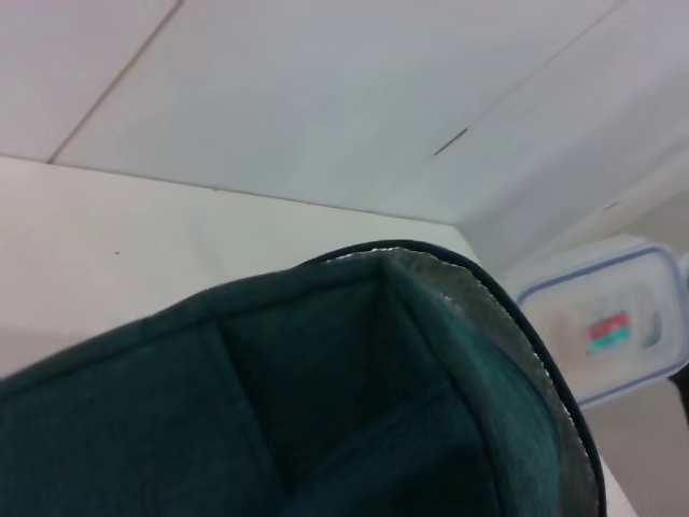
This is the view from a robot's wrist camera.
The camera's distance to the surface at (240, 232) is greater than its distance to the surface at (123, 145) by 9.0 centimetres.
As far as I can tell, the surface at (134, 222) is 41.7 centimetres from the camera.
Between the surface at (534, 123) and the surface at (650, 142), the distance is 35.3 centimetres.
Of the surface at (650, 142) and the surface at (445, 94), the one farther from the camera is the surface at (650, 142).
In the depth comparison of the surface at (54, 59) and the surface at (534, 123), the closer one is the surface at (54, 59).
